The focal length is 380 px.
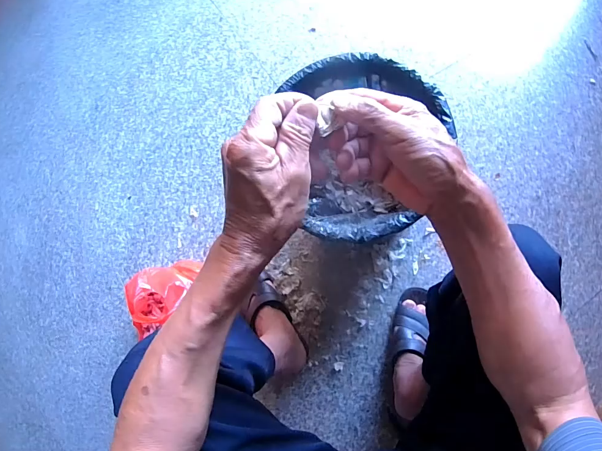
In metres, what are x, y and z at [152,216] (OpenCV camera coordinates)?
(-0.370, -0.028, 0.890)

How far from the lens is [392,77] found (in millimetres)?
524

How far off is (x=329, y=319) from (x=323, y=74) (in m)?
0.470

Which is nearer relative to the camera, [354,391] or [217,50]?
[354,391]

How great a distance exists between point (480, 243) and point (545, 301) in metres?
0.079

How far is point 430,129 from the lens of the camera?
26.4cm

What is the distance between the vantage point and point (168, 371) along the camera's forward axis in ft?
0.838

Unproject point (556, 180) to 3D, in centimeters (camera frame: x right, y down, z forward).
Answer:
(53.6, -10.8, 66.4)

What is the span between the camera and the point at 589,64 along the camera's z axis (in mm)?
668

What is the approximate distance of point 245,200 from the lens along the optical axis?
10.13 inches

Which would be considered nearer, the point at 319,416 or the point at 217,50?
the point at 319,416

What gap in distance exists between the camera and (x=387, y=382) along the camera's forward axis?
0.683 m

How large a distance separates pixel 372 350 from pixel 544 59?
789mm

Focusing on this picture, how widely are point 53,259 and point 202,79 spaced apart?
2.274 feet

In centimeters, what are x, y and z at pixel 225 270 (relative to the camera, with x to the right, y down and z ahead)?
(-5.4, 3.1, 26.6)

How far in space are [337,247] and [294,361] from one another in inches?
9.54

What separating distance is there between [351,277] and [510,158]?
0.420 meters

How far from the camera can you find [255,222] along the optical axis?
0.262 meters

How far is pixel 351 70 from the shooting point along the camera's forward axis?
0.529m

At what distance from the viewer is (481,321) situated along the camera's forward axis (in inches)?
11.50
